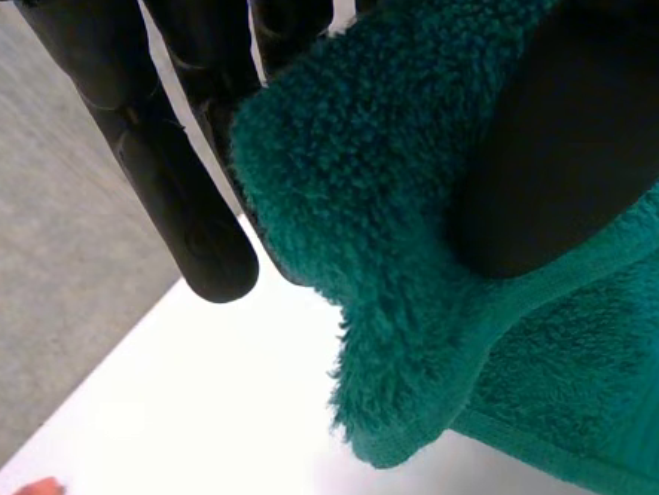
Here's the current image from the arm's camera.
**How far from the point at (180, 298) is the point at (121, 186)? (Unit: m)**
0.136 meters

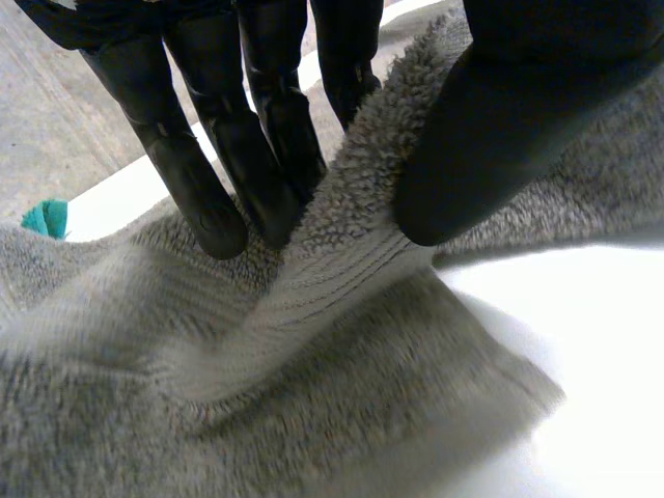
**How far from the point at (50, 153) is the point at (76, 145)? (Unit: m)**
0.031 meters

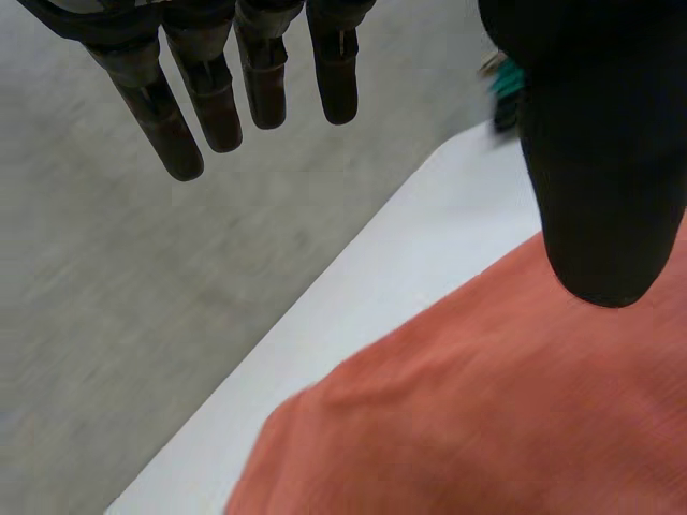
**How far from the point at (479, 122) is the point at (4, 182)? (Unit: m)**
0.975 meters

